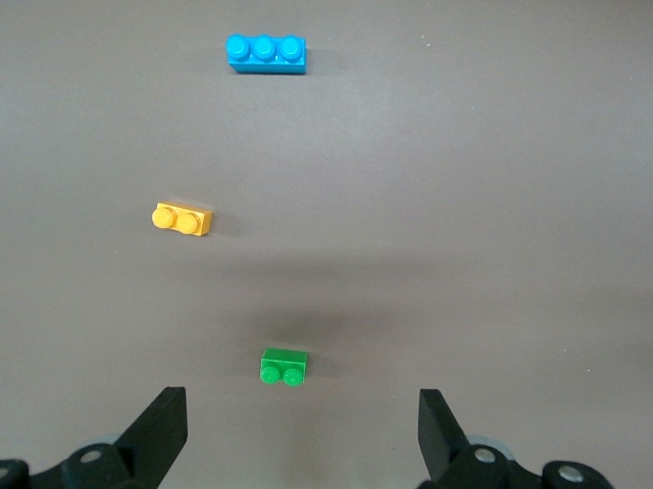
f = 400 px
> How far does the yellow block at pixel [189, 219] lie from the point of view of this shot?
It's roughly 510 millimeters from the lens.
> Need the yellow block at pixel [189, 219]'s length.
I make the yellow block at pixel [189, 219] about 71 millimeters.
